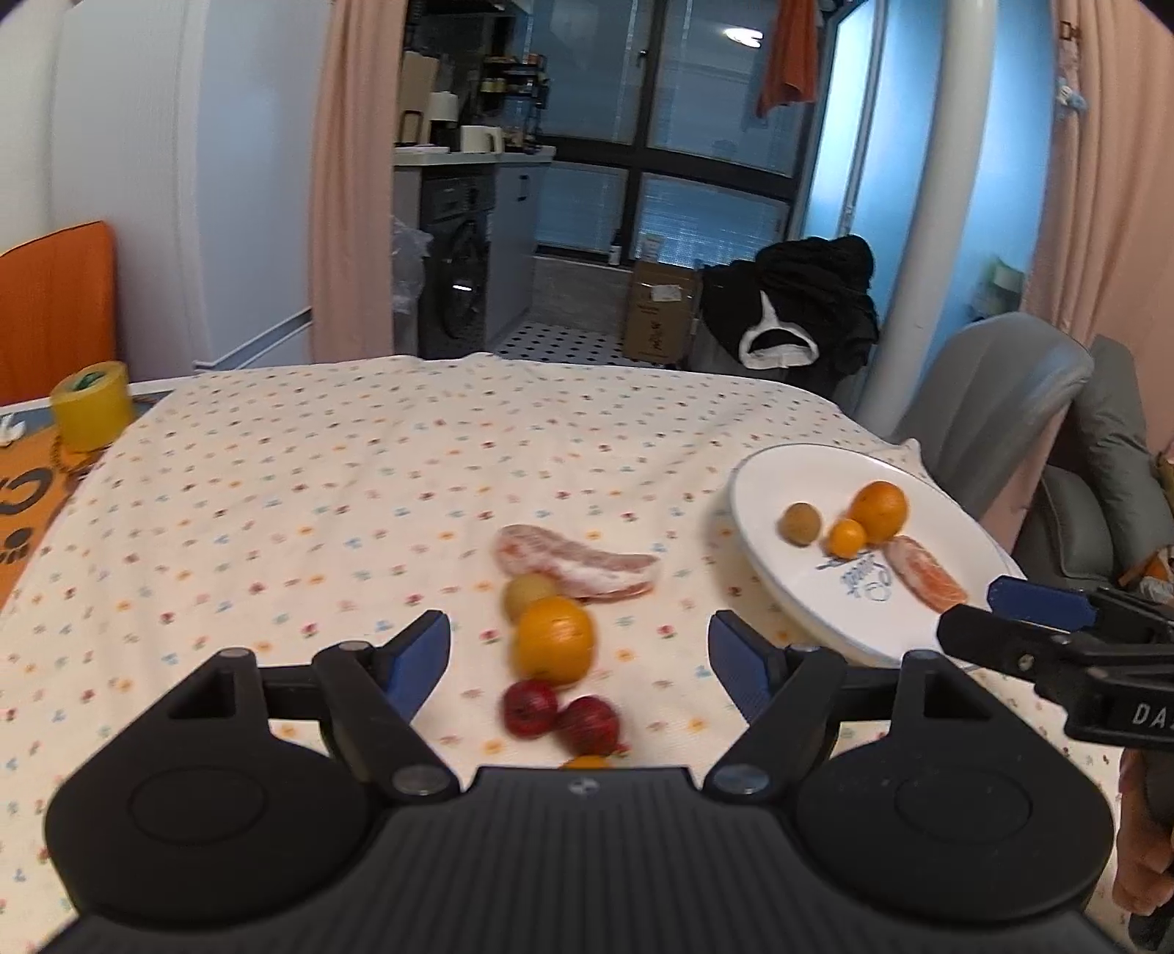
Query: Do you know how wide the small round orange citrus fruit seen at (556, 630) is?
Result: 34 mm
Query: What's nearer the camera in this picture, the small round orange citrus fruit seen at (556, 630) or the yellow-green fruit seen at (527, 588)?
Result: The small round orange citrus fruit
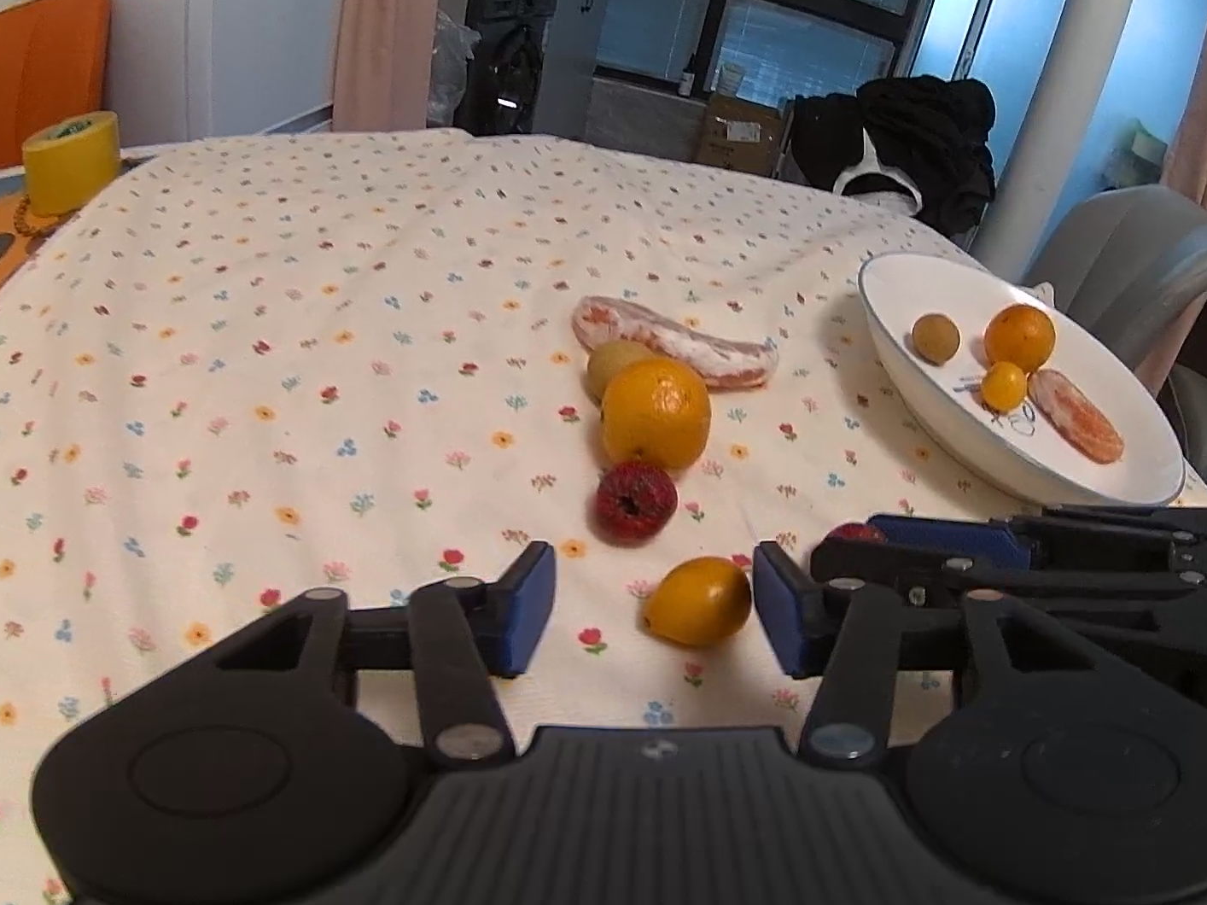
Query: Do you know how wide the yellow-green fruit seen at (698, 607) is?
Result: 24 mm
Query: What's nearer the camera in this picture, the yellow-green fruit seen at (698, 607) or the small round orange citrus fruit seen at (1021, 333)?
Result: The yellow-green fruit
